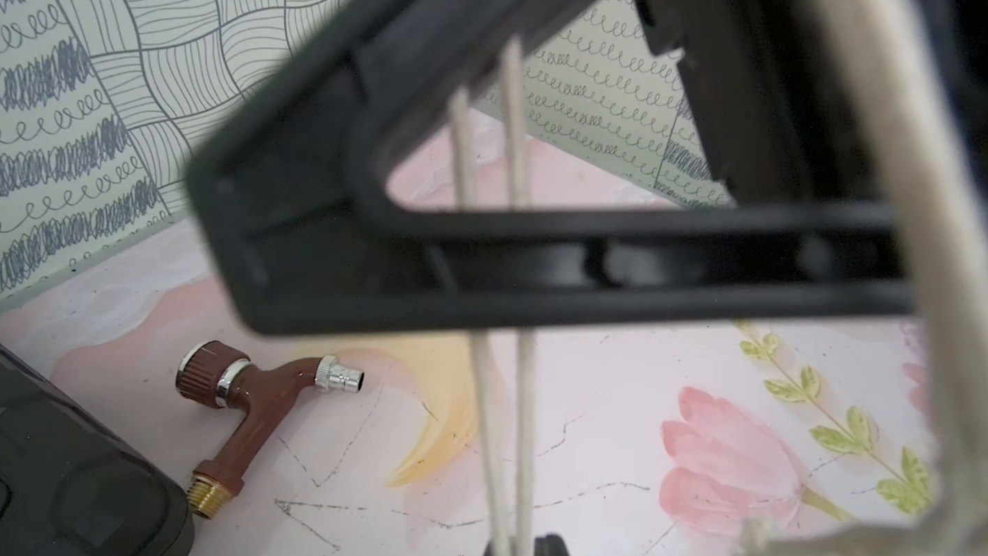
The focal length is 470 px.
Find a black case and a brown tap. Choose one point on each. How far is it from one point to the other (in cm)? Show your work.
Black case: pixel (23, 516), depth ≈ 19.6 cm
Brown tap: pixel (217, 378), depth ≈ 29.9 cm
Offset in the image plane ≈ 4.1 cm
Depth offset = 29.9 - 19.6 = 10.3 cm
Straight-line distance = sqrt(offset in the image plane^2 + depth offset^2) = sqrt(4.1^2 + 10.3^2) = 11.1 cm
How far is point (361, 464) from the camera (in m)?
0.305
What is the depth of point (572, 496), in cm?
30.5
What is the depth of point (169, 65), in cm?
40.0
